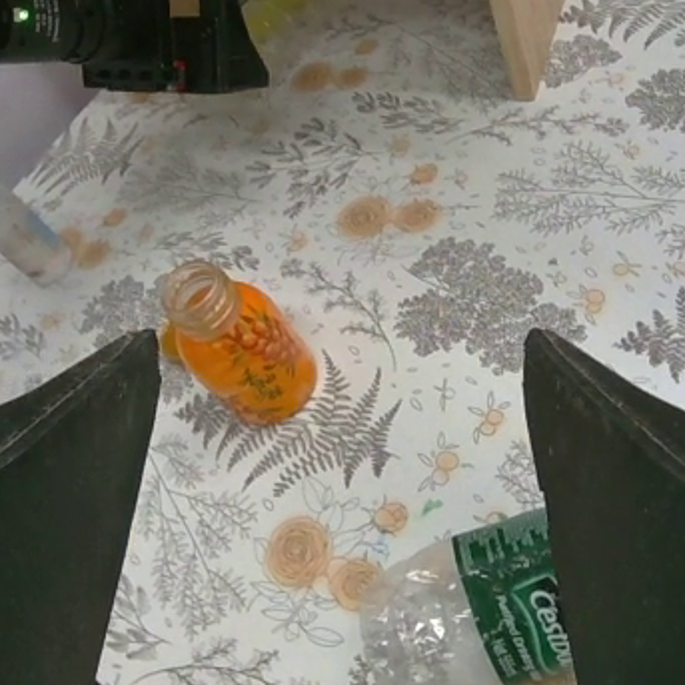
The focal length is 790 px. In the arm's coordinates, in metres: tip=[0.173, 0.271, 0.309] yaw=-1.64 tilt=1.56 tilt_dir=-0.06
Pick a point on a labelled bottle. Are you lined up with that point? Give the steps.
Labelled bottle: pixel (462, 620)
Spot straight below the gripper: (572, 669)
Error right in the image ≈ -0.042 m
Error up in the image ≈ 0.018 m
Image right, in the arm's axes = (cos(yaw), sin(yaw)) = (cos(-1.64), sin(-1.64)) = (-0.069, -0.998)
Image up, in the arm's axes = (-sin(yaw), cos(yaw)) = (0.998, -0.069)
Move = error right × image right + error up × image up = -0.042 × (-0.069, -0.998) + 0.018 × (0.998, -0.069) = (0.021, 0.041) m
Target = tip + move = (0.173, 0.271) + (0.021, 0.041) = (0.194, 0.312) m
Length of the move = √(0.021² + 0.041²) = 0.046 m
Lined up (within 0.02 m)? 0.046 ≥ 0.02, so no
